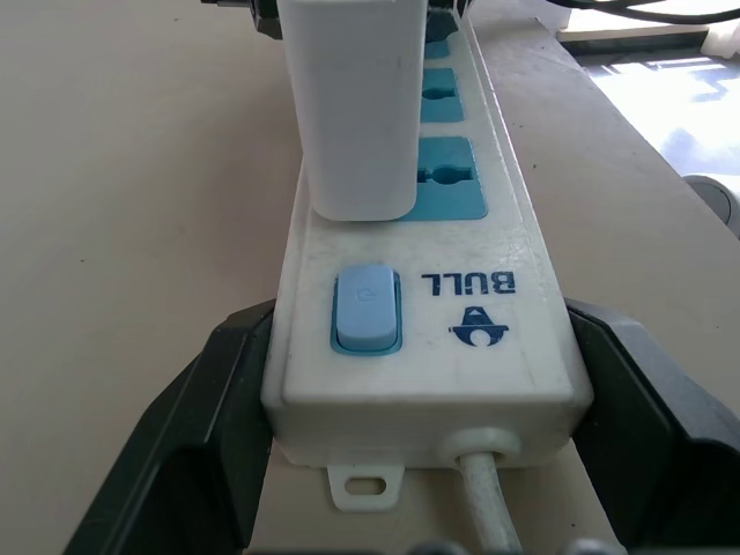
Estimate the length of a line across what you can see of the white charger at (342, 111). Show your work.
Actual span ~ 2.4 cm
Edge pixels: (296, 111), (420, 111)
Span in the image = 420 - 296 = 124 px
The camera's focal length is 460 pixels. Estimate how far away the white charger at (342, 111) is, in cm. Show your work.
Distance from the camera = focal length * actual span / span in the image = 460 * 2.4 / 124 = 8.9 cm
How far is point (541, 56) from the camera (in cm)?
24.3
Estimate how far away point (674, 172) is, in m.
0.174
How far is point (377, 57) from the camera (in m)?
0.076
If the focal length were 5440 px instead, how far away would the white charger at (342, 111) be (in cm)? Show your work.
Distance from the camera = focal length * actual span / span in the image = 5440 * 2.4 / 124 = 105.3 cm
